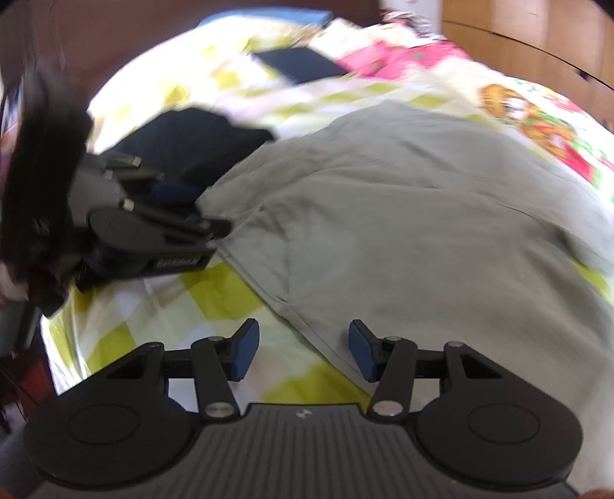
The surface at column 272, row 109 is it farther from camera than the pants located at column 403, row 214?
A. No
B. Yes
B
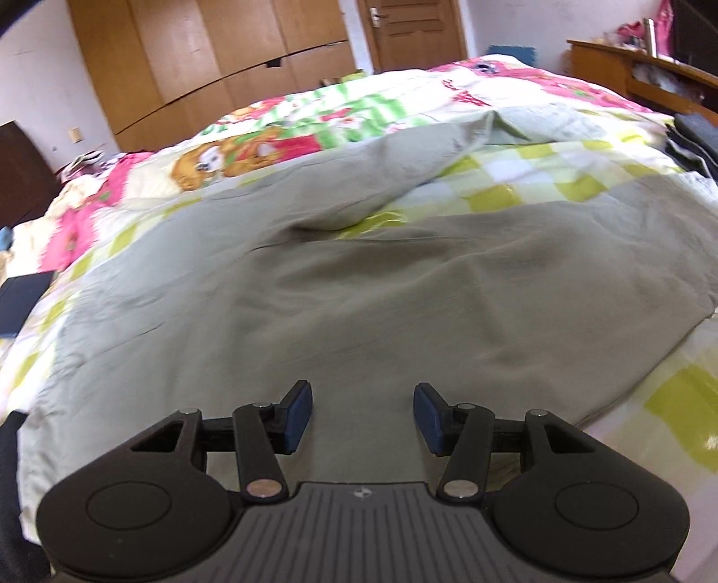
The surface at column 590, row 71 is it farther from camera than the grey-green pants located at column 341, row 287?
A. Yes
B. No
A
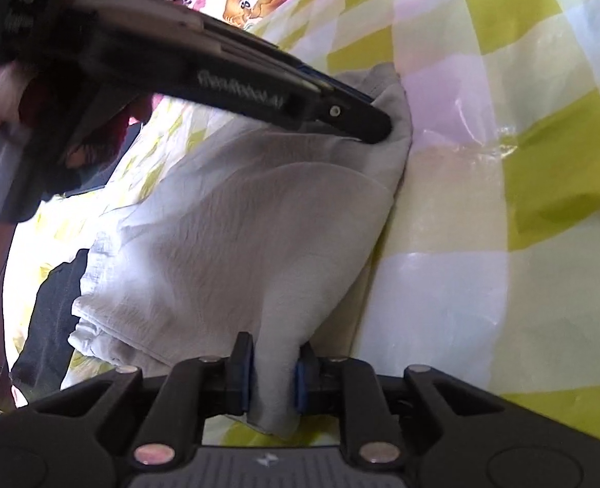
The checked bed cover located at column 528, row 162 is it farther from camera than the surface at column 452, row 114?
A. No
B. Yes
A
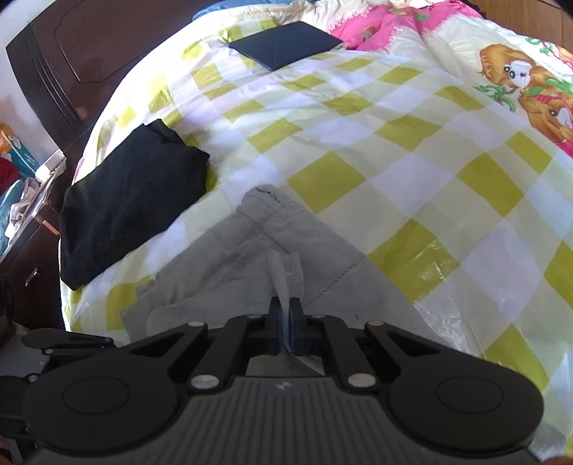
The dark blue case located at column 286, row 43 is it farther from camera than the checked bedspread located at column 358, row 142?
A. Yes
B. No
A
